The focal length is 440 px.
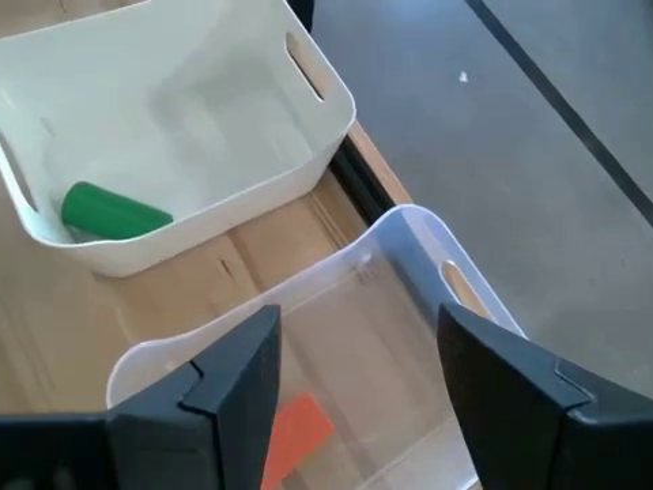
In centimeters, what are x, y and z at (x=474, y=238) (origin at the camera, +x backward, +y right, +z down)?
(-132.6, 44.1, -1.8)

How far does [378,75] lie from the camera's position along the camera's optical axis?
150.1 centimetres

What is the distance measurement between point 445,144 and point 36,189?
132.7cm

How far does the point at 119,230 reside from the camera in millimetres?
279

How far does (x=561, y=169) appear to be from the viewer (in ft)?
4.879

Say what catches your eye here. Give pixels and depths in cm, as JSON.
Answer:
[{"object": "green cylinder", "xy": [117, 211], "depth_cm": 27.6}, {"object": "red block", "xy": [301, 425], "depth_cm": 26.3}]

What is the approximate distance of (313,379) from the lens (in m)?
0.291

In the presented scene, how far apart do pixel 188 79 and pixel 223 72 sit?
3.0 cm

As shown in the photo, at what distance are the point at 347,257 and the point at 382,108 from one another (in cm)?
123.0

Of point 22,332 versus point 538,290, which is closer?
point 22,332

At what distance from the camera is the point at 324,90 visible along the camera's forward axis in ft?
0.977

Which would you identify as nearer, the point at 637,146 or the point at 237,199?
the point at 237,199

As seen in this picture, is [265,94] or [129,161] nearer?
[129,161]

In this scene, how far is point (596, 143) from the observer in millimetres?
1564

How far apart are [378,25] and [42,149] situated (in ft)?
5.008

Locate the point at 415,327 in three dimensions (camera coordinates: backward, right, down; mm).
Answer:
(-317, 64, 59)

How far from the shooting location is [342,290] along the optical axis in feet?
1.037

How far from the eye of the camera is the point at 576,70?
66.24 inches
